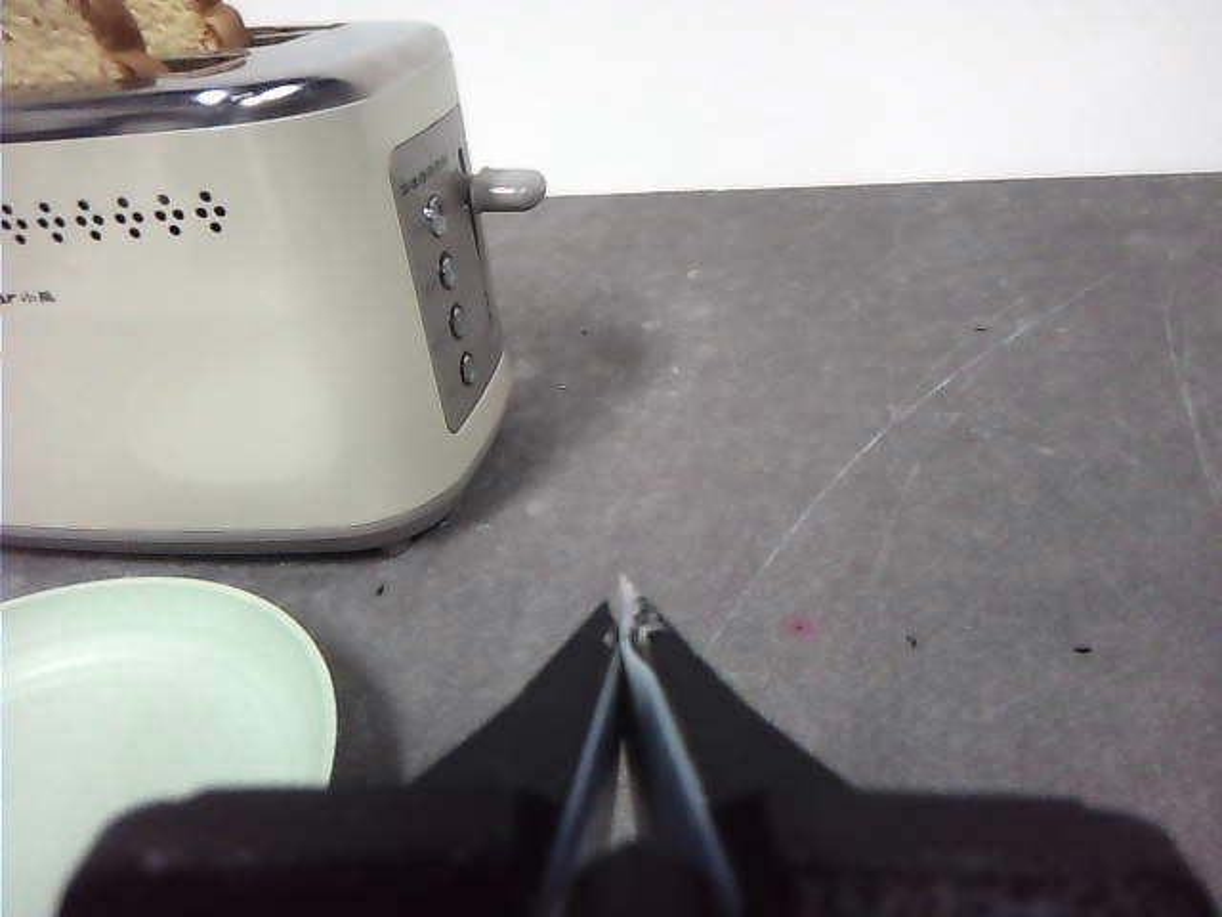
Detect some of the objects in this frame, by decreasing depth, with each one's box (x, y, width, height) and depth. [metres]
light green plate: [0, 579, 336, 338]; 0.295 m
cream toaster: [0, 23, 544, 529]; 0.283 m
bread slice: [0, 0, 124, 88]; 0.275 m

